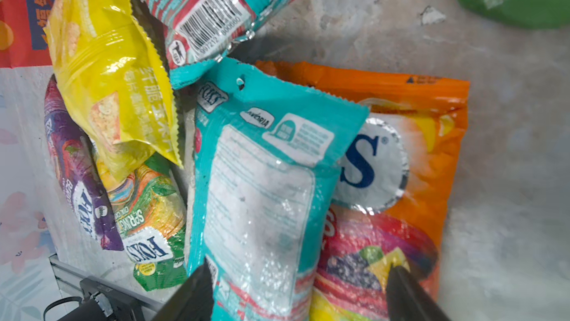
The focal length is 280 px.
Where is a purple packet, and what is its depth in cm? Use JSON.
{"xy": [67, 139], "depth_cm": 27.1}
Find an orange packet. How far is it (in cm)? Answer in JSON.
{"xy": [389, 209], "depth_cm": 10.6}
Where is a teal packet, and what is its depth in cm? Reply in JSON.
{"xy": [276, 131], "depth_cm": 10.9}
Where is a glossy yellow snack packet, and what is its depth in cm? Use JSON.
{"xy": [111, 75], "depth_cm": 15.0}
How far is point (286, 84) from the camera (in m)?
0.118
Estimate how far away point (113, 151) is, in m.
0.167
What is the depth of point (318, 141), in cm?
9.6
